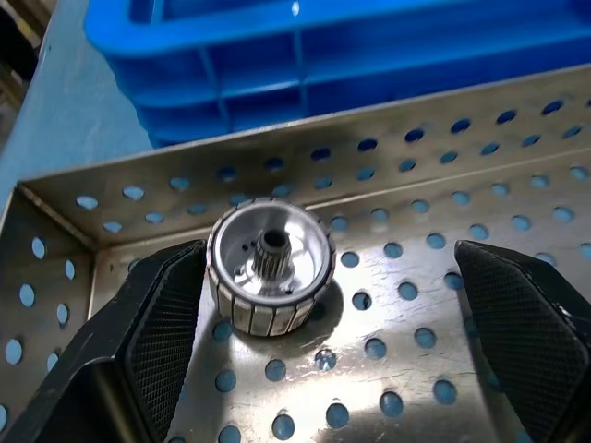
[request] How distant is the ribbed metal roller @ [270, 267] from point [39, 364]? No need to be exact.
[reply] 7 cm
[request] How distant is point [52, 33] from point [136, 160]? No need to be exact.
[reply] 19 cm
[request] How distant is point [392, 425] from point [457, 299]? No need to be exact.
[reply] 4 cm
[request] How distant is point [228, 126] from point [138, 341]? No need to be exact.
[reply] 8 cm
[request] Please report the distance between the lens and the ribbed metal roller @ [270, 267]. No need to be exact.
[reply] 9 cm
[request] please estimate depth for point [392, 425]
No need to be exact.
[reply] 9 cm
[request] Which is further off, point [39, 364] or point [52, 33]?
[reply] Point [52, 33]
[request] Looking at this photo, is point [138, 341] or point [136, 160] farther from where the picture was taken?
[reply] Point [136, 160]
